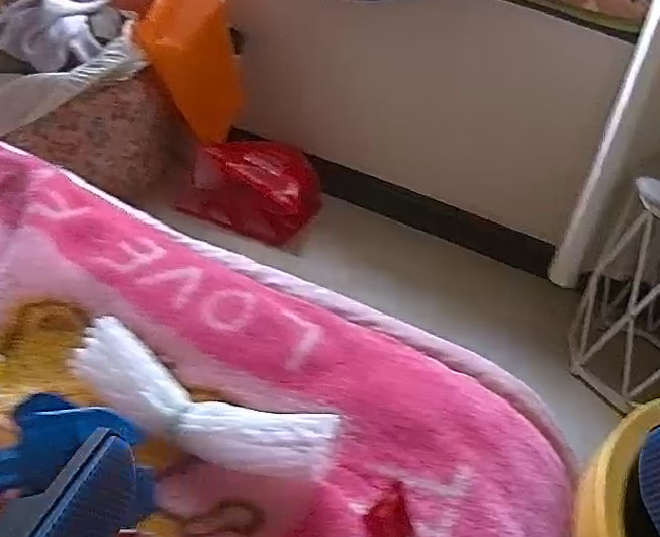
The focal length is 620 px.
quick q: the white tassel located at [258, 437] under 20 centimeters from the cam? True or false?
False.
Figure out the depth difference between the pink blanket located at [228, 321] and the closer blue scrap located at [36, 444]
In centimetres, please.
16.7 centimeters farther.
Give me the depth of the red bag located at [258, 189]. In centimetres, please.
Looks like 145.5 centimeters.
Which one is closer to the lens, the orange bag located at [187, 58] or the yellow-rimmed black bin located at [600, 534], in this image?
That's the yellow-rimmed black bin.
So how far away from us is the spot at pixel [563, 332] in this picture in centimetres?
Around 134.1 centimeters.
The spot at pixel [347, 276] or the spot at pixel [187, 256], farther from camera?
The spot at pixel [347, 276] is the more distant one.
